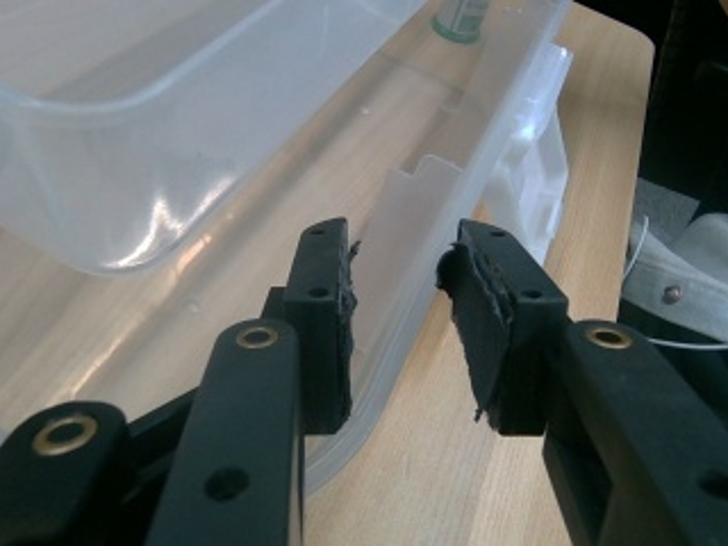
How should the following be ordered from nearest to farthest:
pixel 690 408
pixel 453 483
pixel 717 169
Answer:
pixel 690 408 → pixel 453 483 → pixel 717 169

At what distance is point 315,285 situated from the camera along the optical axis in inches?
3.35

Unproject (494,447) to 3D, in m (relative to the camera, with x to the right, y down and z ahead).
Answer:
(0.052, 0.069, 0.194)

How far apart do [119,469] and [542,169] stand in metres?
0.181

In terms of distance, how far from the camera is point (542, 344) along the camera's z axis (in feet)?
0.264

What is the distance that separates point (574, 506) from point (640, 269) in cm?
26.8

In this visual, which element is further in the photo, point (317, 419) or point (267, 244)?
point (267, 244)

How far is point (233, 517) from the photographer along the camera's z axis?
0.154 ft

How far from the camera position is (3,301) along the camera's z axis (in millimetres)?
180

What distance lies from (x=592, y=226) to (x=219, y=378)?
10.50 inches

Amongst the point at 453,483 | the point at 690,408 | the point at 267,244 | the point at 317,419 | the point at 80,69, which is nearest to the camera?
the point at 690,408

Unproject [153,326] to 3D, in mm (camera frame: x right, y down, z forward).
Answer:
(-80, 20, 187)

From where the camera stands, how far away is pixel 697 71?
38.3cm

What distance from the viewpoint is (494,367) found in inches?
3.32

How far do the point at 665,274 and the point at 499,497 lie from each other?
176 millimetres

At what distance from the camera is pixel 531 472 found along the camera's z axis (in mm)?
191

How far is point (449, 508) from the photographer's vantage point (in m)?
0.176

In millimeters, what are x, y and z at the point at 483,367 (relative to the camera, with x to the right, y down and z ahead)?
(22, 17, 90)

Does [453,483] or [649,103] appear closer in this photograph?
[453,483]

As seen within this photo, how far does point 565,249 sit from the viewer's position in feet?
0.872

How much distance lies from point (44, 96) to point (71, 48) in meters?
0.042

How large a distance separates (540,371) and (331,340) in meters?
0.035

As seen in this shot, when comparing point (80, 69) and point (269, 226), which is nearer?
point (269, 226)
